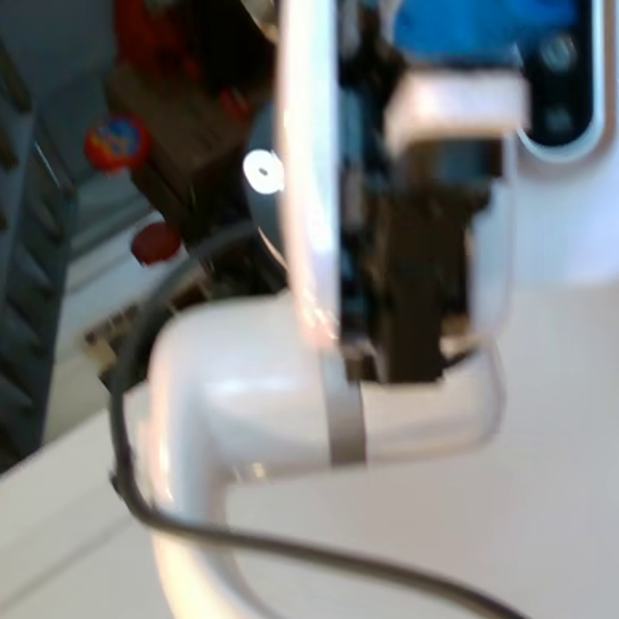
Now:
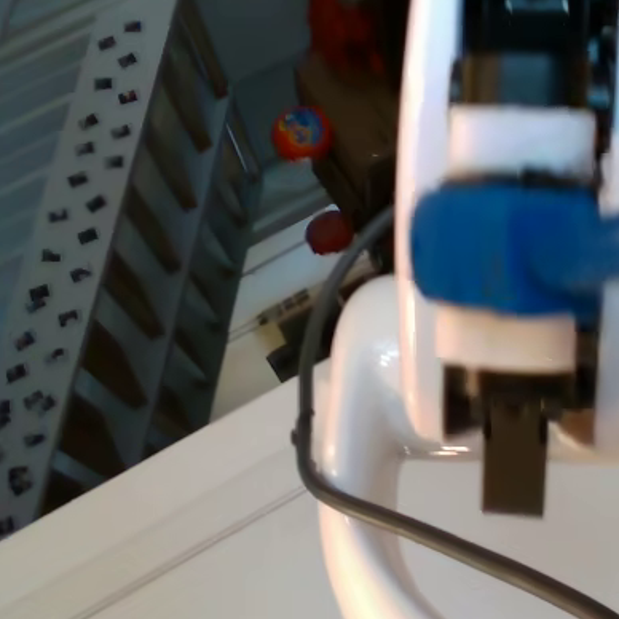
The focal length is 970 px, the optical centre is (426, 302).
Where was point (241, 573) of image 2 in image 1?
[97, 601]
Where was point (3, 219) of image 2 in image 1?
out of view
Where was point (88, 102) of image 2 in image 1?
out of view
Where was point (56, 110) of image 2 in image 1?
out of view
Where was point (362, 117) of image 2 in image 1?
[180, 124]
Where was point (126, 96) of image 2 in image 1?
out of view
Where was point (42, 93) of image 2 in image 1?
out of view
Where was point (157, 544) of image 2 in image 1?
[3, 583]
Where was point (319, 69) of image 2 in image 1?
[130, 77]
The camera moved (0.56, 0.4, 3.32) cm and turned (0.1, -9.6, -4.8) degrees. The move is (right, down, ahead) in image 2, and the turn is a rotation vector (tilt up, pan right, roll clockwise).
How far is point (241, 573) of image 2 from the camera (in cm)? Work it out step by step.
In image 1: (97, 601)
Lens distortion: small
With the camera's turn undone = (97, 601) rotated by (-0.1, 9.6, 4.8) degrees = (247, 569)
Disparity in x = 247 − 241 = 6 px, too small to triangulate
Estimated depth ≈ 134.5 cm
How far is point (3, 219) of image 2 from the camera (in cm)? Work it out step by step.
In image 1: out of view, so can't triangulate
Estimated depth ≈ 301.0 cm
